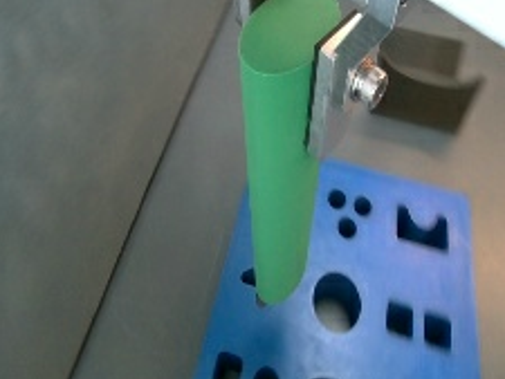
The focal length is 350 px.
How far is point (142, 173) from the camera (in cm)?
42.0
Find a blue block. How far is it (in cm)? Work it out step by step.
Location: (396, 355)
Opposite edges: (214, 311), (474, 311)
Span in pixels = 474 - 214 = 260 px
True span ~ 23.2 cm
Distance from the camera = focal length * true span / span in pixels = 350 * 23.2 / 260 = 31.2 cm
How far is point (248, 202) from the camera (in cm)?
36.1
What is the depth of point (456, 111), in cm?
44.0
